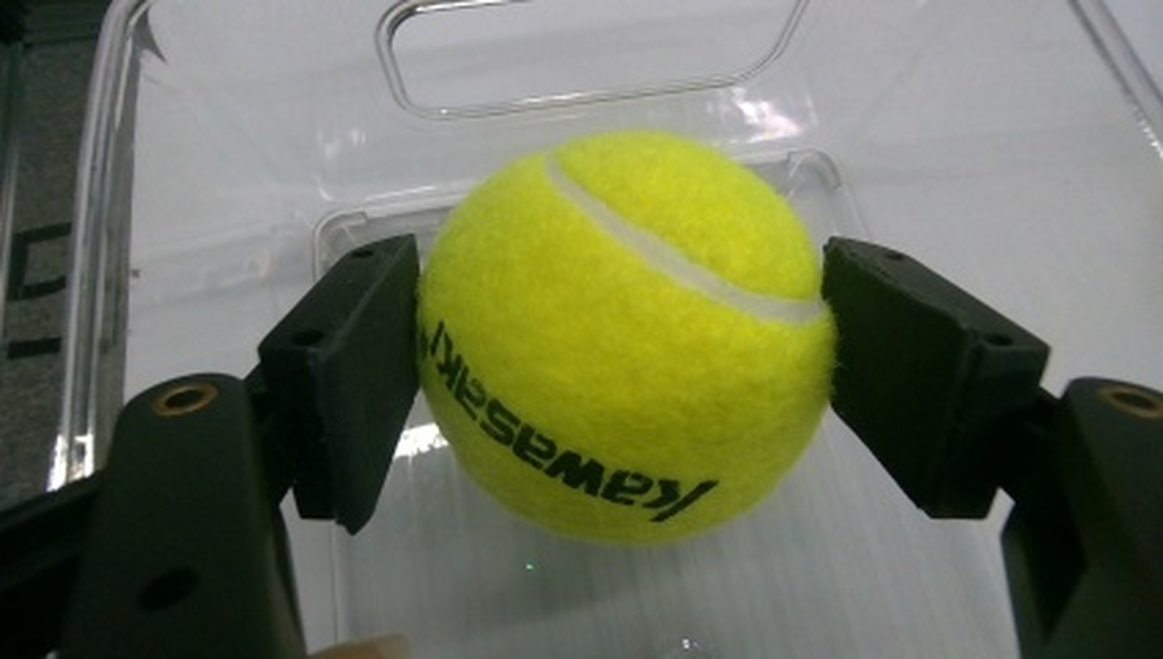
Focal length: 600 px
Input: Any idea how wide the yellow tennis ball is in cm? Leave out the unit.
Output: 6.7
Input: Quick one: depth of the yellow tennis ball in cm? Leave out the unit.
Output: 8.1
